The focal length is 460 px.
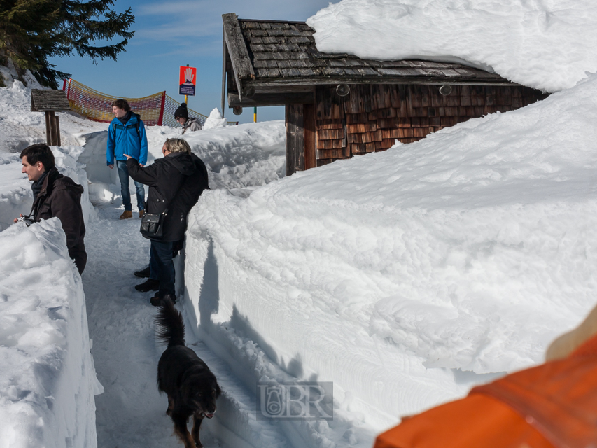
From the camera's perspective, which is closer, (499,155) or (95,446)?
(95,446)

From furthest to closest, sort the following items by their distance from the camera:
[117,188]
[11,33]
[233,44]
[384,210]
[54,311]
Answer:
1. [11,33]
2. [117,188]
3. [233,44]
4. [384,210]
5. [54,311]

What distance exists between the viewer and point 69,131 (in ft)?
46.4

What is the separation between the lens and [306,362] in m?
3.02

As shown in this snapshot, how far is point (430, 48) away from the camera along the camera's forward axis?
22.7ft

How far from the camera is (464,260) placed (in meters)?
2.11

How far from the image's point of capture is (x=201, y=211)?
185 inches

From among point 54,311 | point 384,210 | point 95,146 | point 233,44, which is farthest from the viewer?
point 95,146

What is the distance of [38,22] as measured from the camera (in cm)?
1807

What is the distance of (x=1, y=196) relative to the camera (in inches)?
197

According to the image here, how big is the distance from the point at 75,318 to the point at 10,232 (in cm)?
79

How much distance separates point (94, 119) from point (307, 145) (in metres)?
14.4

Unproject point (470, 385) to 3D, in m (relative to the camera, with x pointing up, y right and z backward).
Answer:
(-0.72, 0.77, -2.06)

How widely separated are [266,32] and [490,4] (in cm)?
363

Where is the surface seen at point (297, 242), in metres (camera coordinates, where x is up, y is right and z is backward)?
(-0.12, -0.01, -3.07)

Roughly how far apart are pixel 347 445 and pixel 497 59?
6250mm

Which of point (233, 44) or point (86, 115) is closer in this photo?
point (233, 44)

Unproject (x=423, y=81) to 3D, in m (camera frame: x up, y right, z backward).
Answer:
(2.04, 1.79, -6.59)

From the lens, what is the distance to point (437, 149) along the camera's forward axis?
3454 mm

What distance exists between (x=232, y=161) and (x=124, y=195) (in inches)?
129

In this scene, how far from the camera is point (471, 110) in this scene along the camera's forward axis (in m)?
7.31

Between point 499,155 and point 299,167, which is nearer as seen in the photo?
point 499,155

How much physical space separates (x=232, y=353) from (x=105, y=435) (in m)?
1.10
